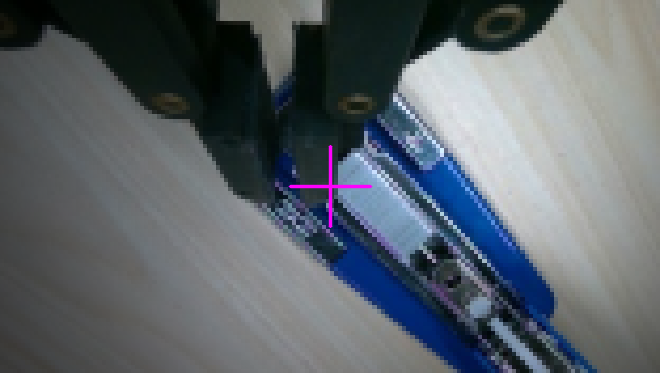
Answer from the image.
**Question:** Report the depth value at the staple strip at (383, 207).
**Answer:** About 130mm

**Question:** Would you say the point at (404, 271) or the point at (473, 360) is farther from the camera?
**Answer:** The point at (473, 360)

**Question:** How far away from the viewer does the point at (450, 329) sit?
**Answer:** About 154mm

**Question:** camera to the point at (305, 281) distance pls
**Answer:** About 155mm

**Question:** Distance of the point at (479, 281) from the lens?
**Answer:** About 140mm

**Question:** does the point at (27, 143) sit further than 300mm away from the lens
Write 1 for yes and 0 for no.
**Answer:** 0

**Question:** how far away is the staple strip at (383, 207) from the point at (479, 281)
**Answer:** About 43mm

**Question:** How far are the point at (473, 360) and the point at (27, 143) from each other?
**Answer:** About 173mm

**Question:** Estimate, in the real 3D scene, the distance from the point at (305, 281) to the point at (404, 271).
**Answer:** About 38mm

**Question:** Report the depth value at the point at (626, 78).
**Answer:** About 154mm

